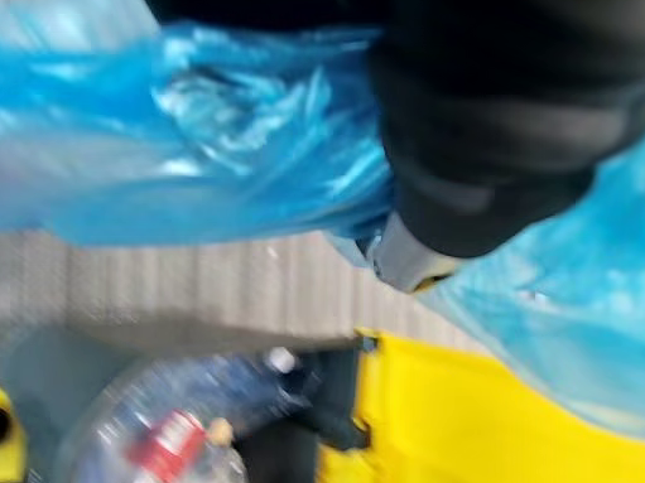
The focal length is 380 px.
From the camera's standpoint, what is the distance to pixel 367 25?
72 millimetres

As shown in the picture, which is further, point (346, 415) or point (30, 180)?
point (346, 415)

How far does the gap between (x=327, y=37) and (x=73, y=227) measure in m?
0.100

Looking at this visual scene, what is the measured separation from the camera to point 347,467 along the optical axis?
0.425 metres

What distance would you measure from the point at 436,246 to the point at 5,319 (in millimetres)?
603

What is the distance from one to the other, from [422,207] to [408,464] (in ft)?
1.409

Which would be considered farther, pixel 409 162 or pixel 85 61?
pixel 85 61

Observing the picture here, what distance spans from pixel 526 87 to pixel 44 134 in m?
0.120

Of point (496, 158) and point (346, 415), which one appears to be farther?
point (346, 415)

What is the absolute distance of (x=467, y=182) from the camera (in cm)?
6.2

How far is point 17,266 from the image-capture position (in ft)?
1.704

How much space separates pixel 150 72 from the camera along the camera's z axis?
0.088 metres

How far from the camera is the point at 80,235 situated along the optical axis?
0.129m

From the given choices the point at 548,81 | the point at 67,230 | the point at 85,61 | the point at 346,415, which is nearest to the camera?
the point at 548,81

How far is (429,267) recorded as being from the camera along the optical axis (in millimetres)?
92

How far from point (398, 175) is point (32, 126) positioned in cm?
10.3

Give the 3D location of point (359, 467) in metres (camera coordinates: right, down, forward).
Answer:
(0.042, 0.252, 0.423)

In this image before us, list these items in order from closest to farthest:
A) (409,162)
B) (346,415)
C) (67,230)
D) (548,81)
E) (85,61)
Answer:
1. (548,81)
2. (409,162)
3. (85,61)
4. (67,230)
5. (346,415)

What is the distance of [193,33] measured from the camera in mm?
84

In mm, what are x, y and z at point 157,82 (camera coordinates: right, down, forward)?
(-37, -35, 88)

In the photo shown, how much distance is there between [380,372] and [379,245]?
1.249 feet

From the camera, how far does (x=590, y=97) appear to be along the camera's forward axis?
1.83 inches

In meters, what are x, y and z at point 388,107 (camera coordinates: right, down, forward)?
(0.011, -0.023, 0.064)
